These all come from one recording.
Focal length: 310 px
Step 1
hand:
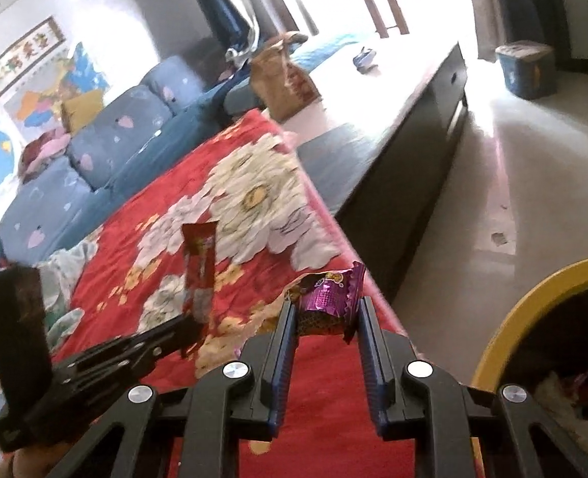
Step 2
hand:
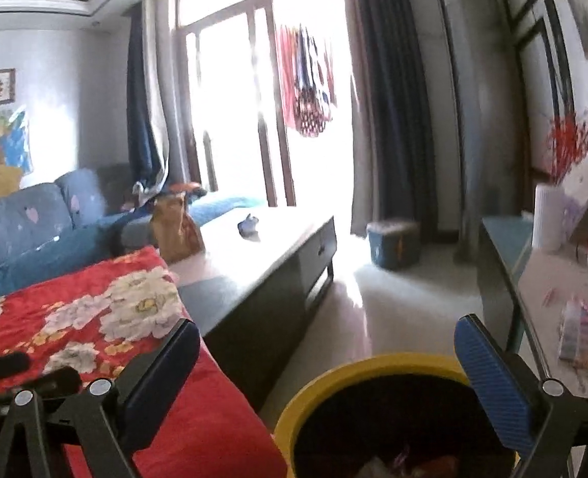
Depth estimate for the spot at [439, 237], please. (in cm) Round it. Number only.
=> 201
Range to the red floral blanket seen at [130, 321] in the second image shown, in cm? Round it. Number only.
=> 44
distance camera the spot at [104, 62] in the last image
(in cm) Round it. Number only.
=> 288
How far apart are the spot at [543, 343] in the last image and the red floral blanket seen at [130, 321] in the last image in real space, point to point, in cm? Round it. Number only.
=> 70
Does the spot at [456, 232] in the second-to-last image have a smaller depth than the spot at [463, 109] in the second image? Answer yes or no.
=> Yes.
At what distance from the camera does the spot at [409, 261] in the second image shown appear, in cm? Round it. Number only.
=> 183
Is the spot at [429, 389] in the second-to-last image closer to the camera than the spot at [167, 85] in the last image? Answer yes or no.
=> Yes.
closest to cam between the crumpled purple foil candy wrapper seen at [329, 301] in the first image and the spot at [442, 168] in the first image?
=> crumpled purple foil candy wrapper seen at [329, 301] in the first image
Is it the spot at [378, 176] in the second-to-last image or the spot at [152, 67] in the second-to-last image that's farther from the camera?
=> spot at [152, 67] in the second-to-last image
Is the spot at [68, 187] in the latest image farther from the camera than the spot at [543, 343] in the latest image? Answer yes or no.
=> Yes.
